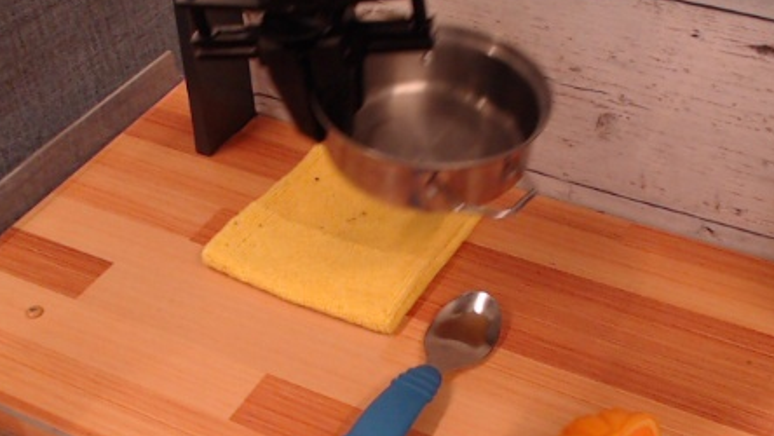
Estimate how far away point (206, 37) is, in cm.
43.9
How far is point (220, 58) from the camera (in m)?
0.443
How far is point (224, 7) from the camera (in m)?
0.420
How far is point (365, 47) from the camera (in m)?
0.428
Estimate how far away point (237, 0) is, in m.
0.419
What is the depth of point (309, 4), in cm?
40.8
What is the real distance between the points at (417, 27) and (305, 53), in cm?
4.9
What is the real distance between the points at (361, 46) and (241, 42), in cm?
5.1
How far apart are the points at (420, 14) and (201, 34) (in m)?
0.094
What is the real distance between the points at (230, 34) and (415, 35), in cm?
7.9
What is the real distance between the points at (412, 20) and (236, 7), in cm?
7.0
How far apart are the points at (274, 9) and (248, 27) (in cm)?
3.0
